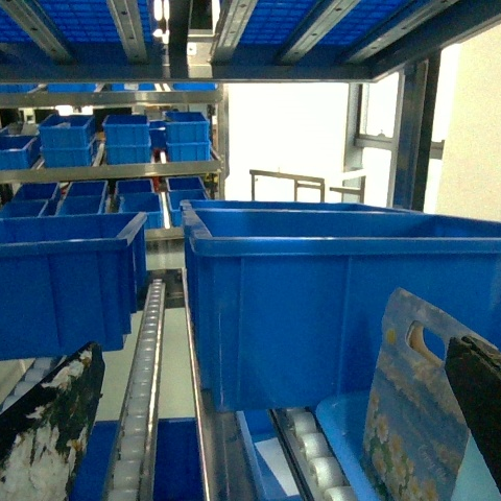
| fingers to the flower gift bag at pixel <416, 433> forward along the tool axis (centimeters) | 9.9 |
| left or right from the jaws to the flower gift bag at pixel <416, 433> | right |
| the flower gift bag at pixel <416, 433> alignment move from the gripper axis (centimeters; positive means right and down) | (10.2, 16.4) |
